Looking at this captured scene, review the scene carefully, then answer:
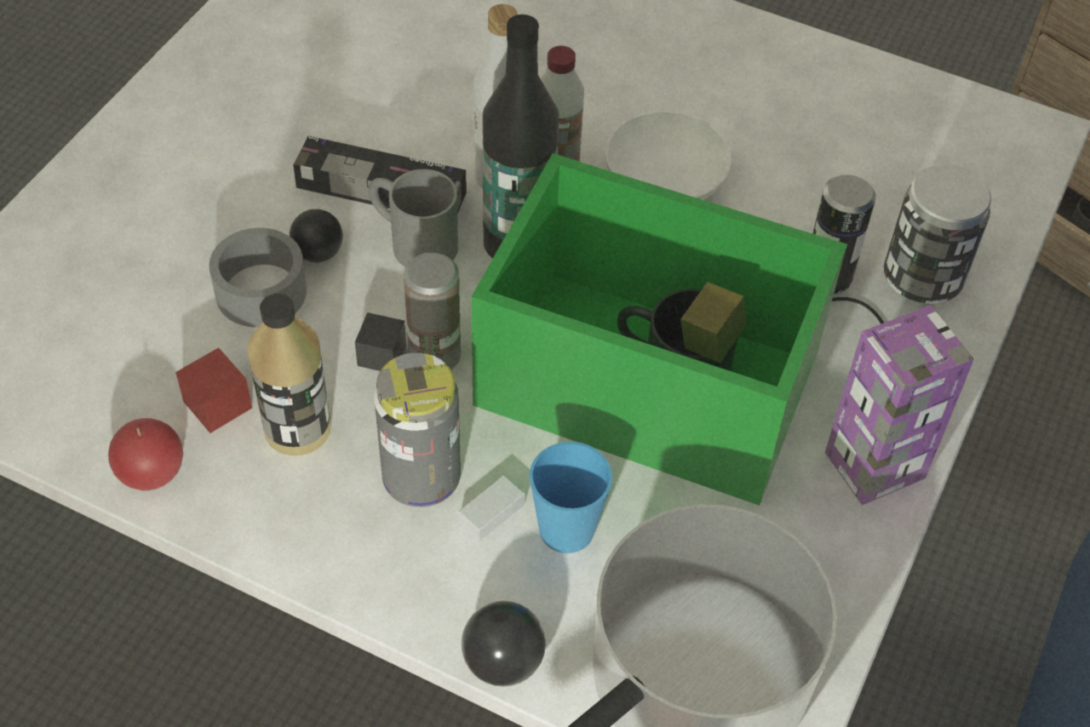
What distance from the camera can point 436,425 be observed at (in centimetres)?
137.7

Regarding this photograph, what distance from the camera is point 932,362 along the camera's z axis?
136.0 centimetres

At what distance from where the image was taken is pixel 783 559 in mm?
1368

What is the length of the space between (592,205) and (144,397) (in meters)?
0.485

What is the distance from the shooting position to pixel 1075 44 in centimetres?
256.7

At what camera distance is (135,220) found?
5.552ft

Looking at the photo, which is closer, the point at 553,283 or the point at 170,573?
the point at 553,283

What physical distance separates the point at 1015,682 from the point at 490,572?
1.191m

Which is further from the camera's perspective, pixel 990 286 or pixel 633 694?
pixel 990 286

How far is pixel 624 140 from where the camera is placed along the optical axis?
175.6cm

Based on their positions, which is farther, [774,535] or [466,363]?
[466,363]

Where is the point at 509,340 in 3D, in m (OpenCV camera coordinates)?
(-0.033, -0.022, 1.448)

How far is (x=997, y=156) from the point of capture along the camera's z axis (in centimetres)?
179.0

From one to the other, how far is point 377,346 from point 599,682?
1.358 feet

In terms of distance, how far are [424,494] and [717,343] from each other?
30.9 cm

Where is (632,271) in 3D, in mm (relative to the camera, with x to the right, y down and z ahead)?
(90, -95, 1602)

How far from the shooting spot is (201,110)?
179.9 cm
